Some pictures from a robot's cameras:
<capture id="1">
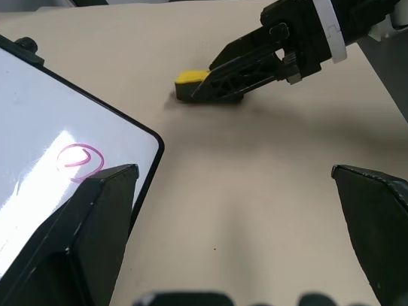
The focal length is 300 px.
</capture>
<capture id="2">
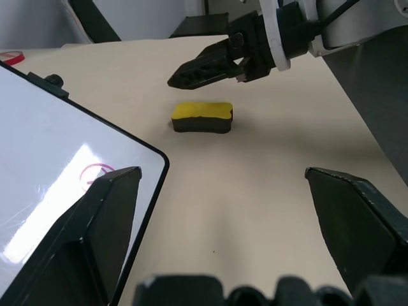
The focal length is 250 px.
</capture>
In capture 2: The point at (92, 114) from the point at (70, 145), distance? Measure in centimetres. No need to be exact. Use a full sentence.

The actual distance between the point at (92, 114) and the point at (70, 145) is close to 4 cm.

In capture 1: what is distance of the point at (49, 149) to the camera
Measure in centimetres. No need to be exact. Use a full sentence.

The photo places the point at (49, 149) at a depth of 17 cm.

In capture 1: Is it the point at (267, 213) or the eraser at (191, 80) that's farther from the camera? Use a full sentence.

For the point at (267, 213) versus the eraser at (191, 80), the deeper object is the eraser at (191, 80).

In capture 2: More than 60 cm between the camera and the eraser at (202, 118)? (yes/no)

no

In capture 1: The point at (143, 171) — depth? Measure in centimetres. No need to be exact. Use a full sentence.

The point at (143, 171) lies at roughly 19 cm from the camera.

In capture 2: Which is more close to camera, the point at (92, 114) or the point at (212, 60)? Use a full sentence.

The nearer to the camera, of the point at (92, 114) and the point at (212, 60), is the point at (92, 114).

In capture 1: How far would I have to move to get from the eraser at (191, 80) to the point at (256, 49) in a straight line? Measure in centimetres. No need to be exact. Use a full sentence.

The Euclidean distance from the eraser at (191, 80) to the point at (256, 49) measures 8 cm.

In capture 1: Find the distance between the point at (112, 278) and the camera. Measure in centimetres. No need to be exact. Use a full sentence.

Seen from the camera, the point at (112, 278) lies at a depth of 8 cm.

